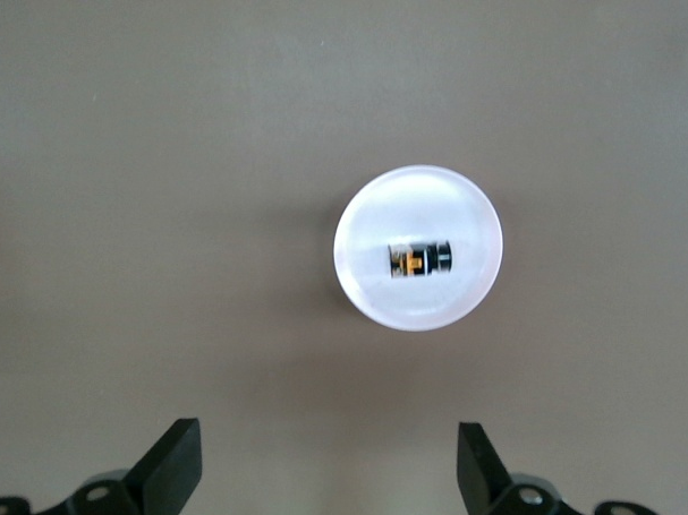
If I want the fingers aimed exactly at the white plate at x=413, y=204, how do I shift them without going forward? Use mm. 70 right and 98 up
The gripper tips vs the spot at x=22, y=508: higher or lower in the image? higher
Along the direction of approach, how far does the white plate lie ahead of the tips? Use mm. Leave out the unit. 330
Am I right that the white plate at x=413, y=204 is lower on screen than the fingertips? no
